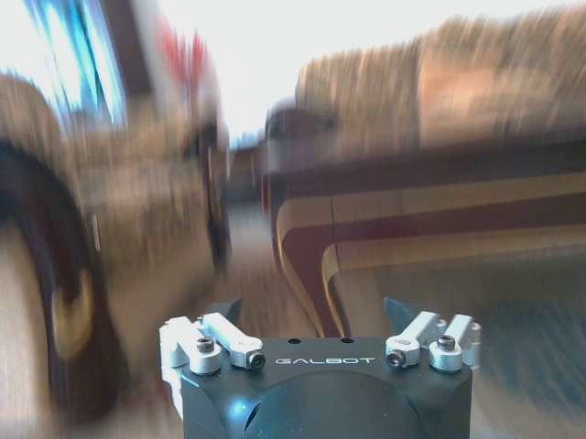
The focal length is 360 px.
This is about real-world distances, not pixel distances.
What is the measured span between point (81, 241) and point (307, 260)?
0.407m

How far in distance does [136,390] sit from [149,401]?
50 millimetres

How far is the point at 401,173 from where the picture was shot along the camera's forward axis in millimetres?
498

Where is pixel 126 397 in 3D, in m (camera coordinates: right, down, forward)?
(-0.362, 0.370, 0.768)

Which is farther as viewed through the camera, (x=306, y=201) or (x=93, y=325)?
(x=93, y=325)

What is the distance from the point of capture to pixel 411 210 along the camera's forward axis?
537mm

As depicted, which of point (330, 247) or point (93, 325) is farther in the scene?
point (93, 325)

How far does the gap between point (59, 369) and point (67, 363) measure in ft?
0.048

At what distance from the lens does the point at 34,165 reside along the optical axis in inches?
22.12

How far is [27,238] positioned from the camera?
0.572 metres

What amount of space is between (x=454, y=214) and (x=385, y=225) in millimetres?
101

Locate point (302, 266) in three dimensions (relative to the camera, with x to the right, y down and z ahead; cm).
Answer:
(1.1, 6.7, 58.7)

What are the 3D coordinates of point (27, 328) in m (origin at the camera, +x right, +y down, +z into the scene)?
(-0.459, 0.178, 0.612)

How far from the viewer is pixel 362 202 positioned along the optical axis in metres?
0.539

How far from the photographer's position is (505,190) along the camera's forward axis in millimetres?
507

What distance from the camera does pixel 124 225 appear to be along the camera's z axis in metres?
0.747

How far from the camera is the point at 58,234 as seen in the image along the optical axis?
600 mm

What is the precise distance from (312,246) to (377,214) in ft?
0.370

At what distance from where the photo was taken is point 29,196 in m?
0.561

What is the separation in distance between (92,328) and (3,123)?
1.241 feet
